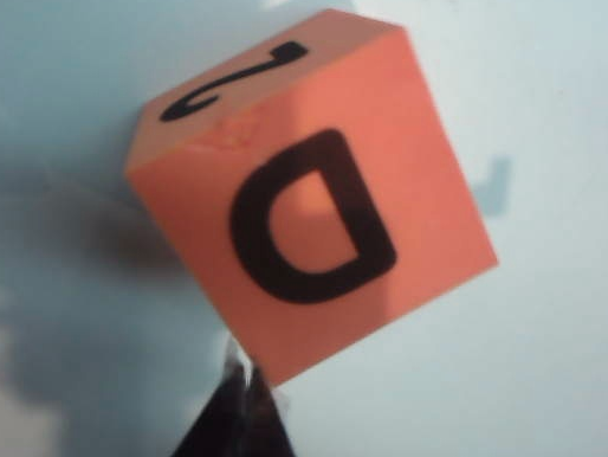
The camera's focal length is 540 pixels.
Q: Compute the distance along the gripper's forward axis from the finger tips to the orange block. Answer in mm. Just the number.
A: 15
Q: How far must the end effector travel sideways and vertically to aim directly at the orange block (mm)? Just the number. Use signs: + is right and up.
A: (9, 34)
